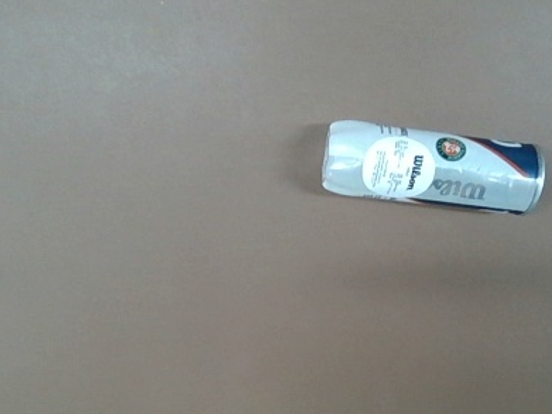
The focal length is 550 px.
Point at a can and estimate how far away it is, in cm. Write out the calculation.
Pixel: (373, 161)
Edge pixels: (324, 155), (543, 179)
Size in pixels = √((543 − 324)² + (179 − 155)²) = 220 px
Physical size ≈ 21.6 cm
Depth = focal length × physical size / size in pixels = 550 × 21.6 / 220 = 54.0 cm
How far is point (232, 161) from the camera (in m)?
0.60
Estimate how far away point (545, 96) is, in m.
0.58
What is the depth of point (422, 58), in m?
0.57
